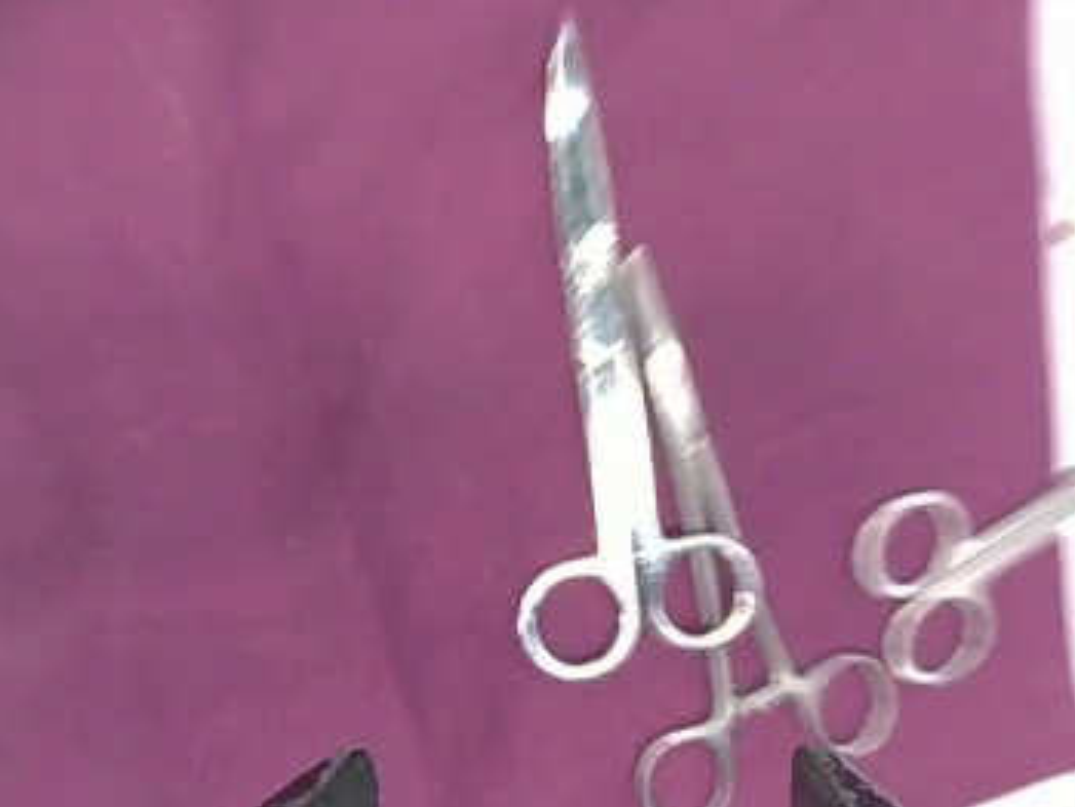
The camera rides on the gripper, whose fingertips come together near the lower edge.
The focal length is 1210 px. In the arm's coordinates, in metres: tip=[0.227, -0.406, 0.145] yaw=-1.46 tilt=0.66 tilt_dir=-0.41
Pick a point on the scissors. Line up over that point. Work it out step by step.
Scissors: pixel (636, 552)
Spot straight below the gripper: (396, 536)
Offset right in the picture ≈ 0.055 m
Offset up in the picture ≈ -0.009 m
Picture right, in the arm's axes = (cos(yaw), sin(yaw)) = (cos(-1.46), sin(-1.46)) = (0.111, -0.994)
Picture up, in the arm's axes = (-sin(yaw), cos(yaw)) = (0.994, 0.111)
Move = offset right × picture right + offset up × picture up = 0.055 × (0.111, -0.994) + (-0.009) × (0.994, 0.111) = (-0.003, -0.056) m
Target = tip + move = (0.227, -0.406) + (-0.003, -0.056) = (0.224, -0.462) m
Length of the move = √((-0.003)² + (-0.056)²) = 0.056 m
Lined up before the move (within 0.02 m)? 0.056 ≥ 0.02, so no
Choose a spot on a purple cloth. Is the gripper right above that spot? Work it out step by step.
Purple cloth: pixel (115, 466)
Spot straight below the gripper: (396, 536)
Offset right in the picture ≈ -0.054 m
Offset up in the picture ≈ 0.019 m
Picture right, in the arm's axes = (cos(yaw), sin(yaw)) = (cos(-1.46), sin(-1.46)) = (0.111, -0.994)
Picture up, in the arm's axes = (-sin(yaw), cos(yaw)) = (0.994, 0.111)
Move = offset right × picture right + offset up × picture up = -0.054 × (0.111, -0.994) + 0.019 × (0.994, 0.111) = (0.013, 0.056) m
Target = tip + move = (0.227, -0.406) + (0.013, 0.056) = (0.240, -0.350) m
Length of the move = √(0.013² + 0.056²) = 0.057 m
Lined up (within 0.02 m)? 0.057 ≥ 0.02, so no
